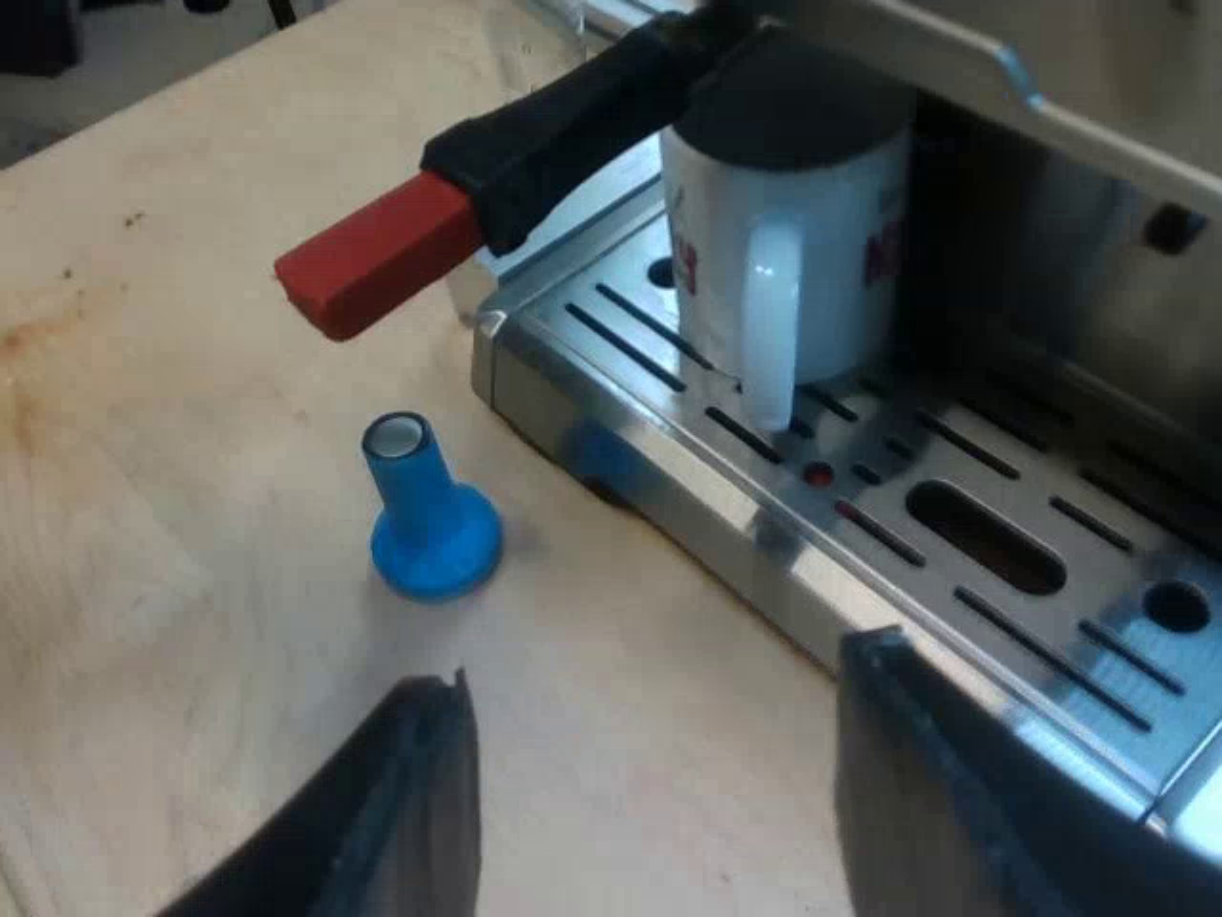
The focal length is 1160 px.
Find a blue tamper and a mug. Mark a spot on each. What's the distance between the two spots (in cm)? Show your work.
Blue tamper: at (430, 512), depth ≈ 42.3 cm
Mug: at (787, 230), depth ≈ 34.8 cm
Offset across the image ≈ 14.7 cm
Depth offset = 42.3 - 34.8 = 7.5 cm
Total distance = sqrt(offset across the image^2 + depth offset^2) = sqrt(14.7^2 + 7.5^2) = 16.5 cm
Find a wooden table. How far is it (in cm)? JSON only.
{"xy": [172, 480], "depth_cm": 49.7}
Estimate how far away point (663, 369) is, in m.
0.431
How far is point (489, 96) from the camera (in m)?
0.648
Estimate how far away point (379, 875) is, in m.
0.089
